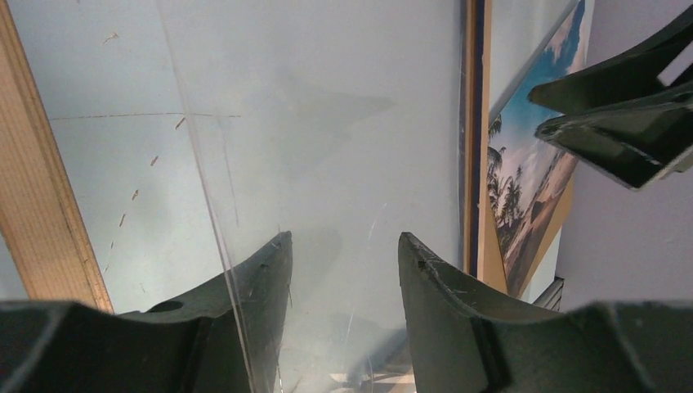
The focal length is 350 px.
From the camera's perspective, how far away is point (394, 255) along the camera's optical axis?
0.927 ft

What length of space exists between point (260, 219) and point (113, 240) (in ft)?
0.221

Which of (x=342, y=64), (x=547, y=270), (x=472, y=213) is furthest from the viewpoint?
(x=547, y=270)

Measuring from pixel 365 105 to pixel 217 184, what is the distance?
112mm

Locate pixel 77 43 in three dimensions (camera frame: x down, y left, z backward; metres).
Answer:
(-0.053, 0.094, -0.121)

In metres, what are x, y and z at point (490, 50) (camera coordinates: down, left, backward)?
(-0.146, -0.142, -0.350)

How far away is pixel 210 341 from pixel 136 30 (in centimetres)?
12.7

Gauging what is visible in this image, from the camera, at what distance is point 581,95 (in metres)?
0.291

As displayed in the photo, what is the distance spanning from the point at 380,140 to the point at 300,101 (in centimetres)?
7.4

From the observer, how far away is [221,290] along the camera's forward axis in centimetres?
8.7

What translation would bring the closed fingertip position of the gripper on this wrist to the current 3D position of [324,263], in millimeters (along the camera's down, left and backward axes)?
(24, 14, -77)

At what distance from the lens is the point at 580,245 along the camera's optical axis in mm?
761

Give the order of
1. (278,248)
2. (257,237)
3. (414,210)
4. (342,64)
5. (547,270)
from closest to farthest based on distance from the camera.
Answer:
(278,248)
(257,237)
(342,64)
(414,210)
(547,270)

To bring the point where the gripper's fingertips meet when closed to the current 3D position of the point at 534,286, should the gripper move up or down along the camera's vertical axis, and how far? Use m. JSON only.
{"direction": "down", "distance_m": 0.141}

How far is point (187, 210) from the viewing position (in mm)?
157

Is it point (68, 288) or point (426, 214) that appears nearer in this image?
point (68, 288)

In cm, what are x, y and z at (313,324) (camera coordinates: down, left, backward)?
(8.3, 2.3, -22.8)

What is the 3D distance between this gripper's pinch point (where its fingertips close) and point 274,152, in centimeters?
6.8

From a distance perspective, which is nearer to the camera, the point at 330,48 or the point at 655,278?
the point at 330,48

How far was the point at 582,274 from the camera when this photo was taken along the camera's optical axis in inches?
30.25

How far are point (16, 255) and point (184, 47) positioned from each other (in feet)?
0.318

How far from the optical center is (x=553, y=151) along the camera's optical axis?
22.29 inches

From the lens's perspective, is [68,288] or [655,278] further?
[655,278]

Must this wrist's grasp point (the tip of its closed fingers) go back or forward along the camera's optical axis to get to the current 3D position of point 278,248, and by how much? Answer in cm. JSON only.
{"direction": "back", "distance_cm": 2.5}

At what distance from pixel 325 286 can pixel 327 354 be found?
0.052m

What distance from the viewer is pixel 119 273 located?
0.141 metres

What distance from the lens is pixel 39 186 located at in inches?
4.65
